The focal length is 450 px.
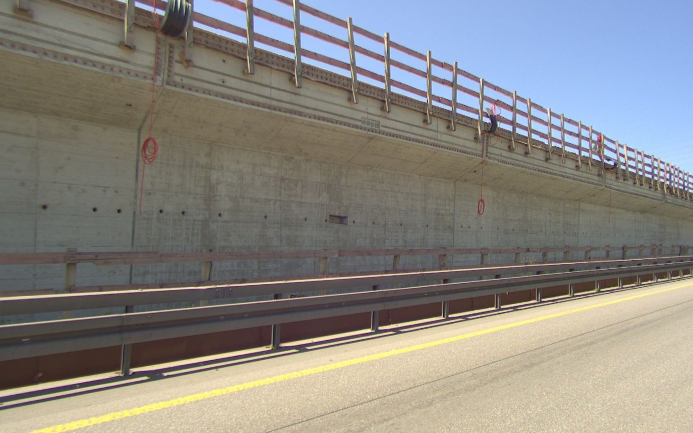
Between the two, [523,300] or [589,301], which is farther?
[523,300]

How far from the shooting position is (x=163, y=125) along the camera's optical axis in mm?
8379

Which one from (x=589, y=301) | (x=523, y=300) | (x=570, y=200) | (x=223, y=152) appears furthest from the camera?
(x=570, y=200)

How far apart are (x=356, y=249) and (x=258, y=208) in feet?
10.1

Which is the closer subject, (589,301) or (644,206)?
(589,301)

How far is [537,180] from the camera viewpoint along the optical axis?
57.3 ft

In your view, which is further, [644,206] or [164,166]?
[644,206]

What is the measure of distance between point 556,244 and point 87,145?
18.1m

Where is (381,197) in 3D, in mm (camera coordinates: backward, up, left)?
(-12564, 491, -945)

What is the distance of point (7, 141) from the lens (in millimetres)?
6918

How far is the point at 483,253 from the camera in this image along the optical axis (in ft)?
44.5

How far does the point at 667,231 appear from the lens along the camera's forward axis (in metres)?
31.4

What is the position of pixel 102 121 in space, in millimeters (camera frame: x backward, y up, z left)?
(-7809, 1592, 4255)

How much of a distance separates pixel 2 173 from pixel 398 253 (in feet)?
25.5

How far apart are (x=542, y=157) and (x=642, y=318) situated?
899 cm

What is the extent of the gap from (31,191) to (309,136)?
5.40 meters

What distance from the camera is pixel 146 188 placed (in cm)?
831

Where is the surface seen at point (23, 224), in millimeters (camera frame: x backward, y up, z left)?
(-7023, -118, 5128)

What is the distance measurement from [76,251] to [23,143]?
1.83 m

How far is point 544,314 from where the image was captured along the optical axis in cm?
904

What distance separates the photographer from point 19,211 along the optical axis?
6.97 m

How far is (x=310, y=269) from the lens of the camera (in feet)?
35.6

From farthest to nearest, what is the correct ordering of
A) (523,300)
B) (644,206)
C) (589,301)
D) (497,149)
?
(644,206), (497,149), (523,300), (589,301)
